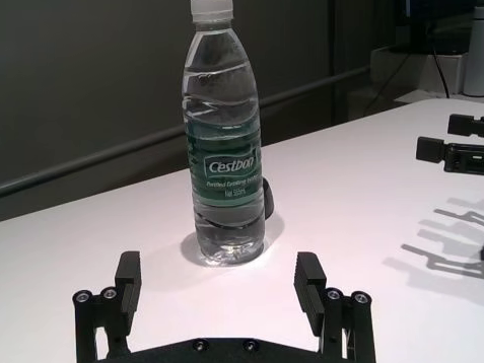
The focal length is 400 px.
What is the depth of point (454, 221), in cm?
39.0
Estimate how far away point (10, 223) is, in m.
0.492
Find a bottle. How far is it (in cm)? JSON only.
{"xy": [219, 89], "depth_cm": 30.7}
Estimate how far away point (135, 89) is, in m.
1.019
